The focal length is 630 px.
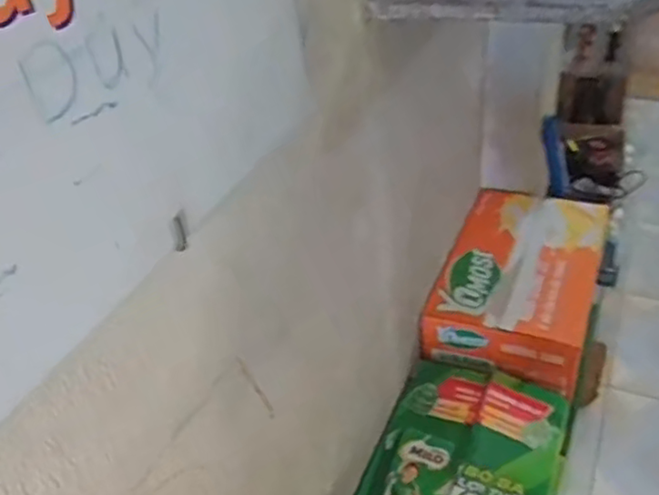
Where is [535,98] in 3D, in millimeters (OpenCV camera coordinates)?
(409, -295, 1252)

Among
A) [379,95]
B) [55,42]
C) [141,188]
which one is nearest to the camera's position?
[55,42]

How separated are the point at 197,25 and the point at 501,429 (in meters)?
0.82

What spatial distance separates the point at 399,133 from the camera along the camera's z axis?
85.7 cm

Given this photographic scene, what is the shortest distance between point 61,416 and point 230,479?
24.3 cm

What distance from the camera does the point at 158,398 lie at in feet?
1.48

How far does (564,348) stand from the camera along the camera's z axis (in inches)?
40.19

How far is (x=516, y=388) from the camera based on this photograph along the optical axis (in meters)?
1.06

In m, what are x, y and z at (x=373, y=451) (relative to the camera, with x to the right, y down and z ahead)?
(0.069, 0.319, 0.985)

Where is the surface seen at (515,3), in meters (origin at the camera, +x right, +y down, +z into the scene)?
(0.180, -0.237, 0.612)

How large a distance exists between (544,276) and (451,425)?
0.32 metres

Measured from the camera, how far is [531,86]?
1230 millimetres

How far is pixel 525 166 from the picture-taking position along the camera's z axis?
1.33 meters

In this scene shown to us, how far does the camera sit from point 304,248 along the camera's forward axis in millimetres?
600

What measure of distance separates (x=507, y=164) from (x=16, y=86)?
46.00 inches

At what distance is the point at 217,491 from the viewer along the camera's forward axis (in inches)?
22.01

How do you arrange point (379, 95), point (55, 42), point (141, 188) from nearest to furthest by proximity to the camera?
point (55, 42) < point (141, 188) < point (379, 95)

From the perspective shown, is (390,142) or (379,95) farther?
(390,142)

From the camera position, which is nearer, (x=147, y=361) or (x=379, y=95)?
(x=147, y=361)

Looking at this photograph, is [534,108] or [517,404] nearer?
[517,404]

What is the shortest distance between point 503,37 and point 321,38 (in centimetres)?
68.2

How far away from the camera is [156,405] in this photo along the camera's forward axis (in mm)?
451

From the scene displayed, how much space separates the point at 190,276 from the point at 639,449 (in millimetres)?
1423
